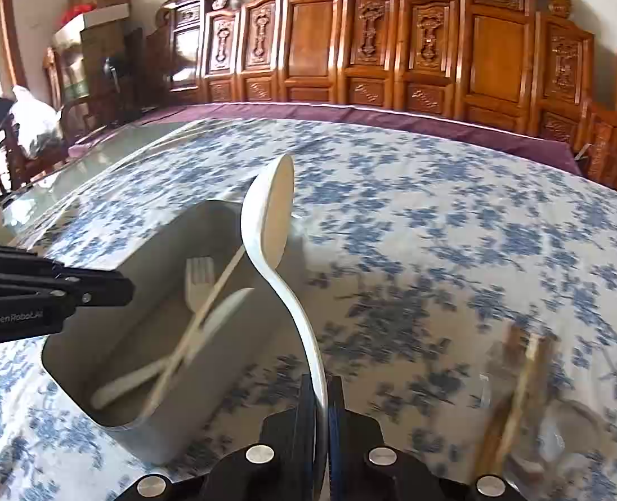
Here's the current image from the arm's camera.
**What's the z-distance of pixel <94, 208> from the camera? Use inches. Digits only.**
18.7

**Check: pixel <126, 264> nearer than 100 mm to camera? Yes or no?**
No

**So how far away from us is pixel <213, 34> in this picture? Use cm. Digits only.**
140.3

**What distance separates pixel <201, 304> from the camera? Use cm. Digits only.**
26.7

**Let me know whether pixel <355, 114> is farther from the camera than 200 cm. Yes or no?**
No

